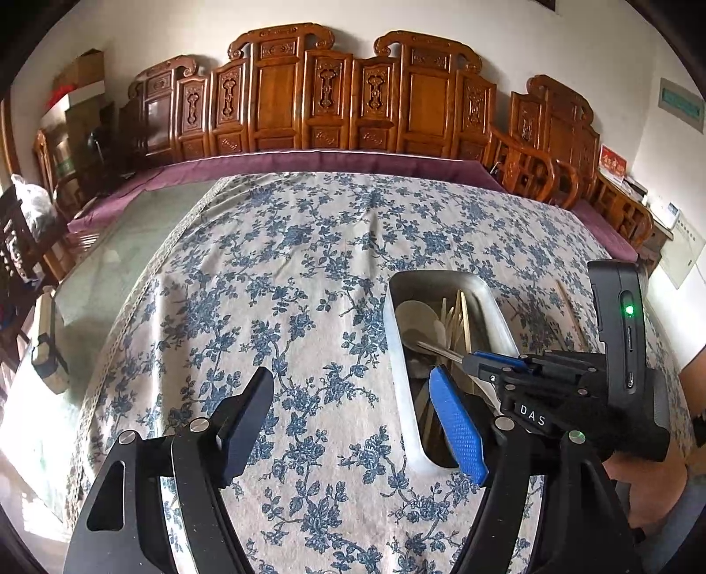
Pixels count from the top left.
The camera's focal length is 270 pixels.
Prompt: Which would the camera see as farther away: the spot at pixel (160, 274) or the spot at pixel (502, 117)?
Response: spot at pixel (502, 117)

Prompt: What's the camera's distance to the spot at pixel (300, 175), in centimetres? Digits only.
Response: 58.0

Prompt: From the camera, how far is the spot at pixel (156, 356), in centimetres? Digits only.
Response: 24.7

